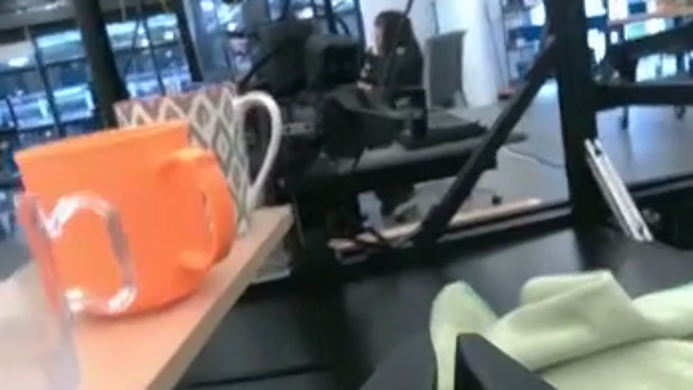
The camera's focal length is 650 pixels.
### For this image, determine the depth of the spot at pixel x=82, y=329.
~13.6 in.

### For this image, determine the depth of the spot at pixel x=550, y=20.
~31.1 in.

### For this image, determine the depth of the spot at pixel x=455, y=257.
~30.7 in.

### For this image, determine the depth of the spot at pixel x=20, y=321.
~7.9 in.

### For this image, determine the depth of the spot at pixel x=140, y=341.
~12.3 in.

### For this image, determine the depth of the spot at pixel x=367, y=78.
~26.6 in.

